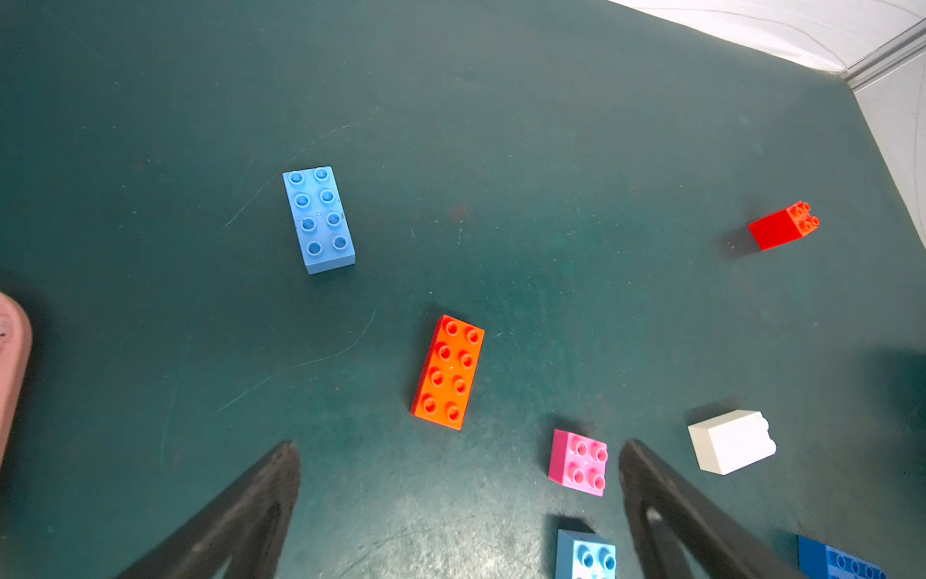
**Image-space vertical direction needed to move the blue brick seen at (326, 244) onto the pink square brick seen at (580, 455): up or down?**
down

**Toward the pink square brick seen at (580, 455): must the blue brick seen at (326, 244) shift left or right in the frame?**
right

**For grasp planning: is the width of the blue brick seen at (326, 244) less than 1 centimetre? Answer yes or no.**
no

